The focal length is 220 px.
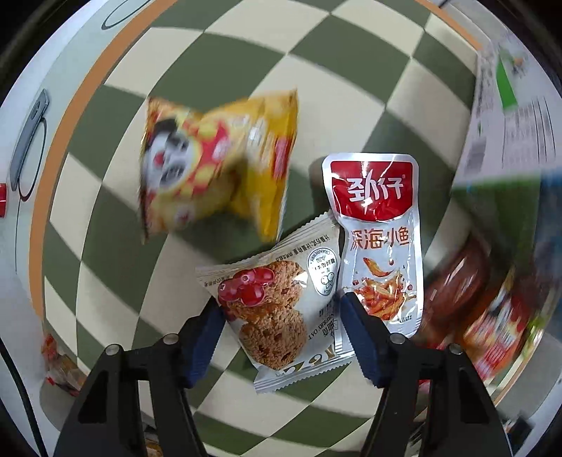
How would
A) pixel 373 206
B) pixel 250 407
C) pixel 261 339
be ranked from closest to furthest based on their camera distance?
pixel 261 339, pixel 373 206, pixel 250 407

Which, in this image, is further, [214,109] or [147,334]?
[147,334]

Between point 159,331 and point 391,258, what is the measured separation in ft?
0.576

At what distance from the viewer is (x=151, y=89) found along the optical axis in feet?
0.383

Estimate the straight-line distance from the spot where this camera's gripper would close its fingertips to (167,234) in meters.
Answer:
0.086

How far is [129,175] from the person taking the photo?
0.126 metres

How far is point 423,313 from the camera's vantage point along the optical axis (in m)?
0.131

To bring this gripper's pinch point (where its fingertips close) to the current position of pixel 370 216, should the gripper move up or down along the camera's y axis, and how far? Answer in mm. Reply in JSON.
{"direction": "up", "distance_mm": 49}

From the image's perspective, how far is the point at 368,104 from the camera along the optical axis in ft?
0.388

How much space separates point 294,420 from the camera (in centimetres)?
14.5

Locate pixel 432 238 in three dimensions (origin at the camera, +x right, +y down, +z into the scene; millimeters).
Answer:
(110, -1, 130)

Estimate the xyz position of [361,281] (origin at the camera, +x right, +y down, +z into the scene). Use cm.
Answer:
(4.8, 2.5, 12.3)

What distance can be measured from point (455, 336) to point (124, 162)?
0.299 metres

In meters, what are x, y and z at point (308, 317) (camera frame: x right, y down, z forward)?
(0.014, 0.041, 0.107)

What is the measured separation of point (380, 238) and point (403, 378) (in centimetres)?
9.2

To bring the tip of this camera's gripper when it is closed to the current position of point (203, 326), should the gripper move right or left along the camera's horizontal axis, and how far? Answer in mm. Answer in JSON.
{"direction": "left", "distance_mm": 32}

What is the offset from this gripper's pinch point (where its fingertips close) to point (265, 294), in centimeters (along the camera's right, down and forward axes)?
(-0.7, -0.9, -3.0)

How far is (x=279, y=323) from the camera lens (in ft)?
0.336

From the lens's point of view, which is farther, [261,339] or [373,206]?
[373,206]

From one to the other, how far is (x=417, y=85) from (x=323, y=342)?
0.204 m

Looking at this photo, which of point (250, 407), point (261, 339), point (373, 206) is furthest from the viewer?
point (250, 407)

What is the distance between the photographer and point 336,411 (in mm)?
145

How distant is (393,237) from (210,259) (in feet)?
0.386

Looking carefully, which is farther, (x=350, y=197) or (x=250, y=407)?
(x=250, y=407)

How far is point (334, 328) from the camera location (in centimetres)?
11.3

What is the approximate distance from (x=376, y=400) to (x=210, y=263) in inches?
7.56

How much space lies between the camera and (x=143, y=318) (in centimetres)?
13.7
